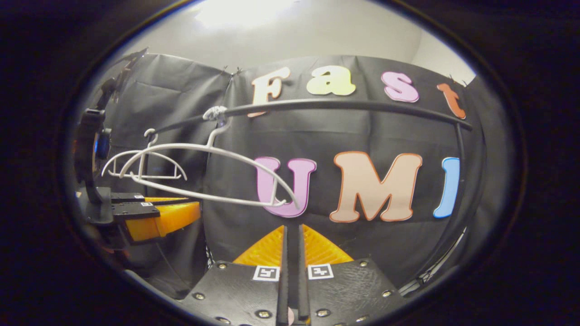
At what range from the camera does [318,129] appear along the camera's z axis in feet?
1.911

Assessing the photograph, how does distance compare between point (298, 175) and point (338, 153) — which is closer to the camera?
point (338, 153)

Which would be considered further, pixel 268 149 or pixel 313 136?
pixel 268 149

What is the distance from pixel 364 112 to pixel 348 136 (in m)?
0.157

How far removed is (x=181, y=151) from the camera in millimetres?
609

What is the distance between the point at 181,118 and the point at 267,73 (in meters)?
0.664

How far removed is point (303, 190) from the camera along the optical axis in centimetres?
58.4

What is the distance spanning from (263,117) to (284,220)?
58.9cm

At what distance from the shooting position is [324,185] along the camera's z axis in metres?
0.546

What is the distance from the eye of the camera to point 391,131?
18.54 inches

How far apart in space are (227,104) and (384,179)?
104.8cm

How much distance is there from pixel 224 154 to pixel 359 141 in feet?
1.552

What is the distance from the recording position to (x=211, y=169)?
0.750 metres

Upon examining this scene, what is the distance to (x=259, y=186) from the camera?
0.681m

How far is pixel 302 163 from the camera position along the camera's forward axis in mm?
593

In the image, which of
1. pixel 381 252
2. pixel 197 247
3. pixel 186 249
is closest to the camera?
pixel 381 252

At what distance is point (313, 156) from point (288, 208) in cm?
26.7

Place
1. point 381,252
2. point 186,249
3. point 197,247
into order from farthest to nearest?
point 197,247, point 186,249, point 381,252

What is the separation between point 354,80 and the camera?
58.1 centimetres

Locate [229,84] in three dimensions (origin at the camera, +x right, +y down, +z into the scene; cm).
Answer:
(-51.0, -77.3, 94.0)

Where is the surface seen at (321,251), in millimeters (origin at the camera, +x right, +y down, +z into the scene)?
(21, 69, 86)

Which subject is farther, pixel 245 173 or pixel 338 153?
pixel 245 173

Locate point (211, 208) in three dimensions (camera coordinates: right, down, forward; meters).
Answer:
(-0.446, 0.270, 0.696)
